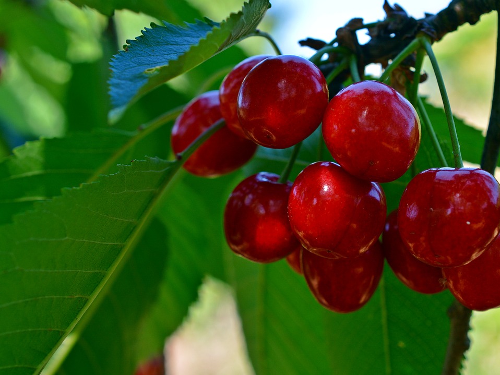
Relative to the camera, the dark red cherry near <451, 215> sits at a depth of sixteen centimetres.
In this image, the depth of the cluster of cherries near <350, 191> is roughly seventeen centimetres.
The cherry stem near <445, 102> is at a depth of seventeen centimetres.
Pixel <396, 307> lies at roughly twenty-two centimetres from the camera.
